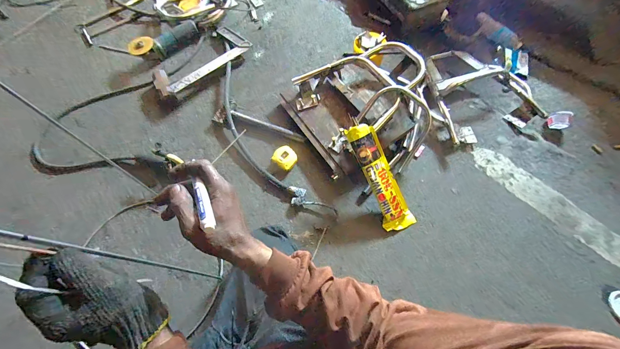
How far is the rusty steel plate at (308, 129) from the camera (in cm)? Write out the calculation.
Endpoints: (282, 93), (344, 174)
Actual size ~ 33.6 cm
Size in the image = sqrt((344 - 282)**2 + (174 - 93)**2) = 102 px
Focal length ~ 280 px
Depth = focal length * actual size / size in the image = 280 * 33.6 / 102 = 92.2 cm
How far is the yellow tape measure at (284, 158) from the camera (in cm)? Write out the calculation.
Endpoints: (275, 149), (294, 165)
Actual size ~ 7.9 cm
Size in the image = sqrt((294 - 275)**2 + (165 - 149)**2) = 25 px
Depth = focal length * actual size / size in the image = 280 * 7.9 / 25 = 88.5 cm
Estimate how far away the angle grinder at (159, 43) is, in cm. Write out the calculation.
Endpoints: (129, 53), (199, 31)
Actual size ~ 28.6 cm
Size in the image = sqrt((199 - 129)**2 + (53 - 31)**2) = 73 px
Depth = focal length * actual size / size in the image = 280 * 28.6 / 73 = 109.7 cm
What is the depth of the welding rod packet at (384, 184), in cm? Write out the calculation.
Endpoints: (355, 125), (403, 229)
Actual size ~ 32.3 cm
Size in the image = sqrt((403 - 355)**2 + (229 - 125)**2) = 115 px
Depth = focal length * actual size / size in the image = 280 * 32.3 / 115 = 78.6 cm
